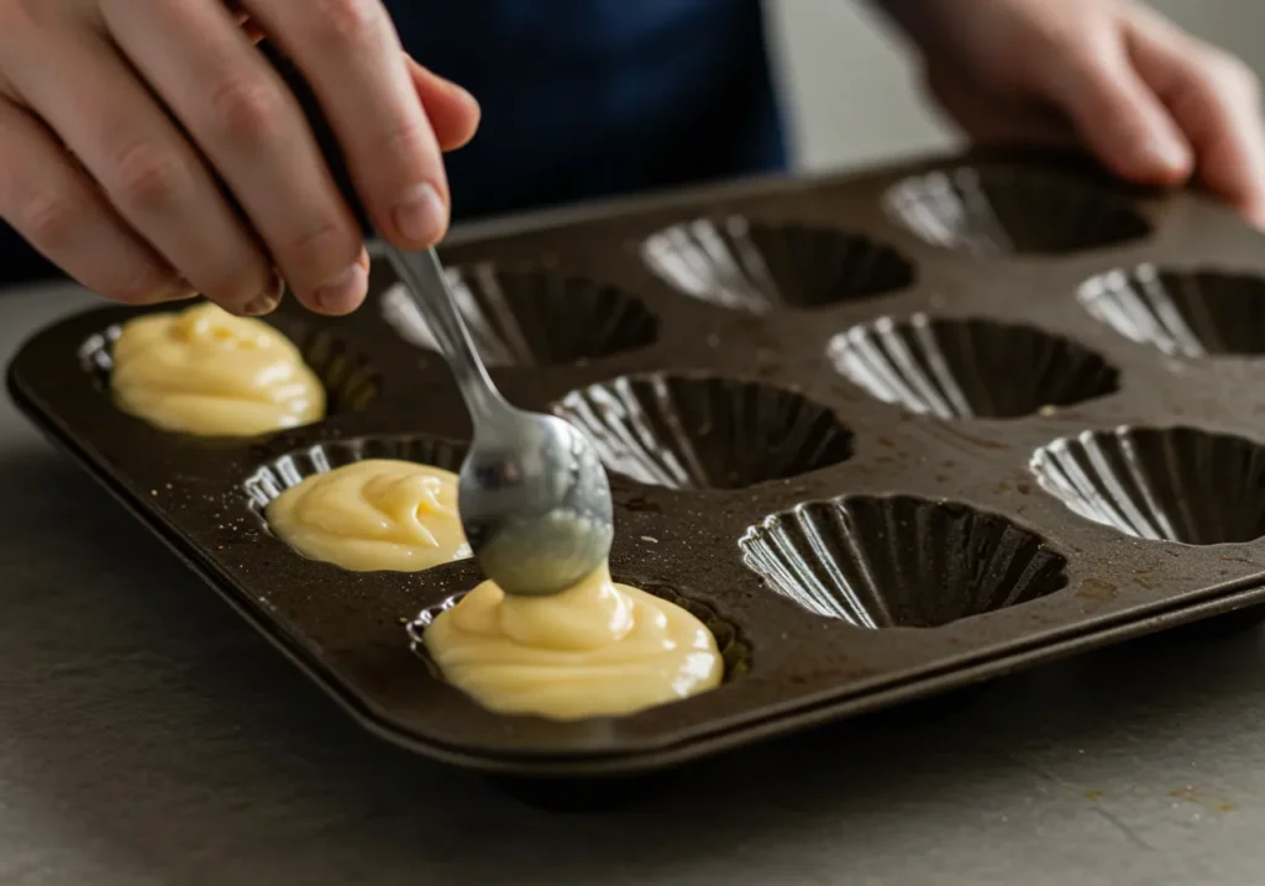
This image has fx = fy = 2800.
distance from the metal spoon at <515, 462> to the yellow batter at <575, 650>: 0.04 meters
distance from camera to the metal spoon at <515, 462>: 0.55 meters
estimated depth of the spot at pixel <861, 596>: 0.63 meters
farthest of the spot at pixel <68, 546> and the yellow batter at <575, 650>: the spot at pixel <68, 546>
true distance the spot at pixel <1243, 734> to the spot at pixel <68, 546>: 0.28 meters
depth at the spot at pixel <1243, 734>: 0.58 meters
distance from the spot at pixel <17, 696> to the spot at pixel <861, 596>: 0.19 meters
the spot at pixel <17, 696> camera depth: 0.60 meters
